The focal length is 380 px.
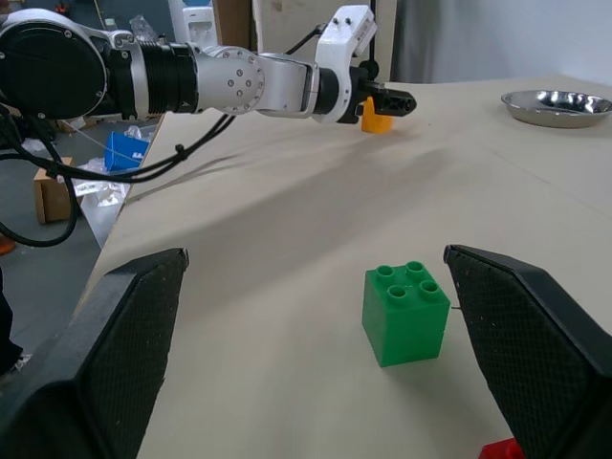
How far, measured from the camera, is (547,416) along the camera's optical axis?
64 mm

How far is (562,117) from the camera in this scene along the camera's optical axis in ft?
1.599

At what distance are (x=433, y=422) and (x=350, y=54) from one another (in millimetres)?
358

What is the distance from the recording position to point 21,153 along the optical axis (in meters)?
0.262

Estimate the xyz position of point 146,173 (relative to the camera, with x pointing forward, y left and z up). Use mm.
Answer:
(403, 165, 58)

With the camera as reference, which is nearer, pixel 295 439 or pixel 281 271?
pixel 295 439

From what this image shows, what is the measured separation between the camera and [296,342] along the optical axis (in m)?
0.208

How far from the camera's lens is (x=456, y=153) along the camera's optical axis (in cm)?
43.1

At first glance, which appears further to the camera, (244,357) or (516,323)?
(244,357)

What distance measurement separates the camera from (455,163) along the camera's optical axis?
40.7cm

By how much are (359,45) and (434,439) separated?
384 mm

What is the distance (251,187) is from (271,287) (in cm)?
14.8

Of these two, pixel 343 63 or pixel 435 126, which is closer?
pixel 343 63

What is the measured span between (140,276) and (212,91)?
28.5cm

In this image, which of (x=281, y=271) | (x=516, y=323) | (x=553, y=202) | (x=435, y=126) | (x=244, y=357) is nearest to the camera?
(x=516, y=323)

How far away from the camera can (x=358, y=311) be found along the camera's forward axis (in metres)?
0.226

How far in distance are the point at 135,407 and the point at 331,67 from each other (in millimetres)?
401

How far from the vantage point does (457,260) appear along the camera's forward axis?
0.318 ft

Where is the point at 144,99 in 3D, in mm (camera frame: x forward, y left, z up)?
(301, 125, 103)

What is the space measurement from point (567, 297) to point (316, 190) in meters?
0.299

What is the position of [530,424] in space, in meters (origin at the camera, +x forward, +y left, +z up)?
(0.068, -0.042, -0.036)

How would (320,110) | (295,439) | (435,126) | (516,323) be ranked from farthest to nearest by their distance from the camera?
(435,126) > (320,110) > (295,439) > (516,323)

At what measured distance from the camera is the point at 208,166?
1.367 feet
